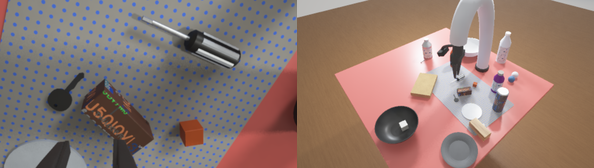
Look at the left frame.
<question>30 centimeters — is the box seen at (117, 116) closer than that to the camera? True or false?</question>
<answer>True.</answer>
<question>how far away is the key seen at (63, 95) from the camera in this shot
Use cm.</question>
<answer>23 centimeters.</answer>
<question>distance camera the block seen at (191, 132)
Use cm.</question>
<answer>25 centimeters.</answer>
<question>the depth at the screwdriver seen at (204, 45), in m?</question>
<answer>0.22 meters.</answer>
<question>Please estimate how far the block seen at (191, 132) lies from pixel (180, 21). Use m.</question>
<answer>0.12 meters.</answer>
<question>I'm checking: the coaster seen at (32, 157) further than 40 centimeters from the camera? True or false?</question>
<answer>False.</answer>
